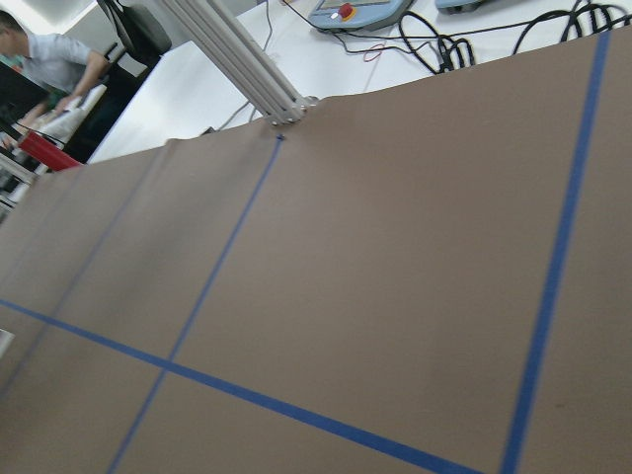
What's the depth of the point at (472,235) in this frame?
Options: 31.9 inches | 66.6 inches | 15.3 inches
15.3 inches
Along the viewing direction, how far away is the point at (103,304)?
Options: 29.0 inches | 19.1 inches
29.0 inches
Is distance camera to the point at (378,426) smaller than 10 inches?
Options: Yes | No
No
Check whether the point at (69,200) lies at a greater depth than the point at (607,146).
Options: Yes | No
Yes
